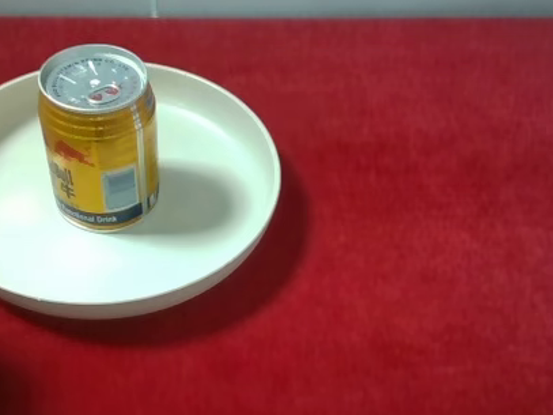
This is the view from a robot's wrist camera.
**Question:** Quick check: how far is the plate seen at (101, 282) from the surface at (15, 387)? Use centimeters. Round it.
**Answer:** Roughly 8 cm.

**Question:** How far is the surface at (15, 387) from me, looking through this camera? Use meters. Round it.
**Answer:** Roughly 0.42 m.

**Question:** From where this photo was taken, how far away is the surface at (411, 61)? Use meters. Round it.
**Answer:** Roughly 0.65 m.

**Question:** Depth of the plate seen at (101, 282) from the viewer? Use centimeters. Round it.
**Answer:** Roughly 47 cm.

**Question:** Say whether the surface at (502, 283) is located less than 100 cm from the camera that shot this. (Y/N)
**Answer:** Y.

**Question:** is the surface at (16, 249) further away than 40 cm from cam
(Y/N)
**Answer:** Y.

